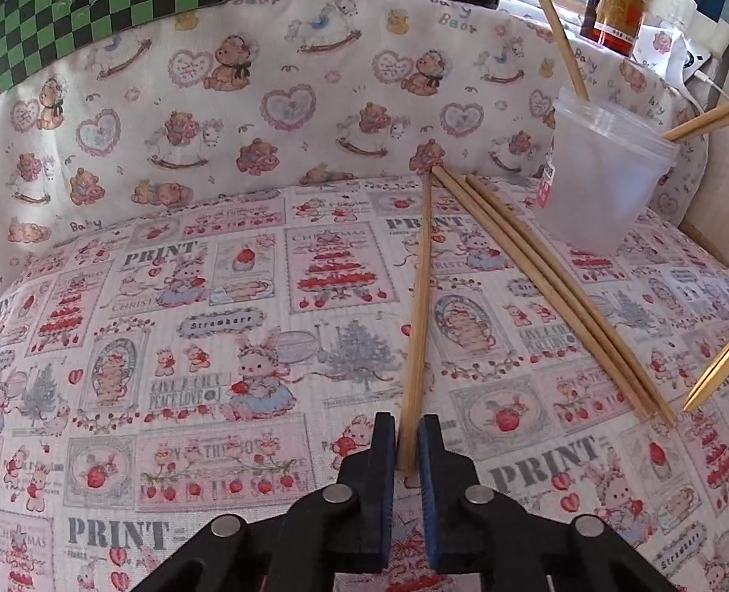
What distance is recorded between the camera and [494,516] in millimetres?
60

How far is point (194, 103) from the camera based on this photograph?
0.622 feet

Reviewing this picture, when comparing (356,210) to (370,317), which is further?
(356,210)

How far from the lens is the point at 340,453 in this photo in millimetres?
124

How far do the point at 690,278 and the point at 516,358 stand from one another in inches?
9.09

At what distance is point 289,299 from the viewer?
179 mm

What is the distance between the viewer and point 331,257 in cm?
20.3

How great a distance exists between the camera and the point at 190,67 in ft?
0.56

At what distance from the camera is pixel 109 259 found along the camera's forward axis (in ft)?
0.66

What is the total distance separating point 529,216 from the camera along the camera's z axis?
254mm

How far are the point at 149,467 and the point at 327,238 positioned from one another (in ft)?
0.52

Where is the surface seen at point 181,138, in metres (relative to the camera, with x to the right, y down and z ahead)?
(-0.123, -0.107, 0.202)

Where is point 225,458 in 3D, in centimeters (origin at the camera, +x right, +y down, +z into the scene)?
(-5.4, 6.0, 11.9)

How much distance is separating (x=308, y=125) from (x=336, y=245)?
9.3 cm

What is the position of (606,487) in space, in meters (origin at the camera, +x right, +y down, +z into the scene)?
(0.099, 0.078, 0.108)

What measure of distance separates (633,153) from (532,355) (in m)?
0.14

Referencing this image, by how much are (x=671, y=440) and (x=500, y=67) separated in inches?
10.76

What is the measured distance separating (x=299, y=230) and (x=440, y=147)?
5.37 inches

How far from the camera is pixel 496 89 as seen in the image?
234 mm

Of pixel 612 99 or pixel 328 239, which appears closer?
pixel 328 239

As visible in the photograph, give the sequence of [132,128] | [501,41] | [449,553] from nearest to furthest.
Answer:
1. [449,553]
2. [132,128]
3. [501,41]

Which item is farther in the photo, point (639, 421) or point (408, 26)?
point (408, 26)

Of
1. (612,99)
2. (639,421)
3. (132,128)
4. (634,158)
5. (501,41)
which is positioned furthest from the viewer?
(612,99)
